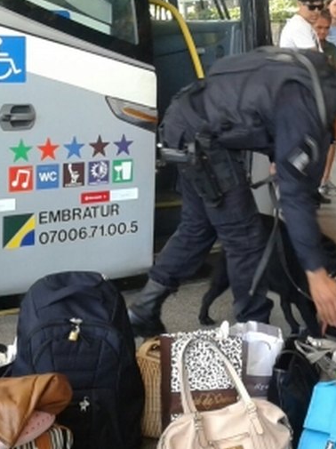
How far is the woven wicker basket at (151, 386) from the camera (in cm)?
379.5
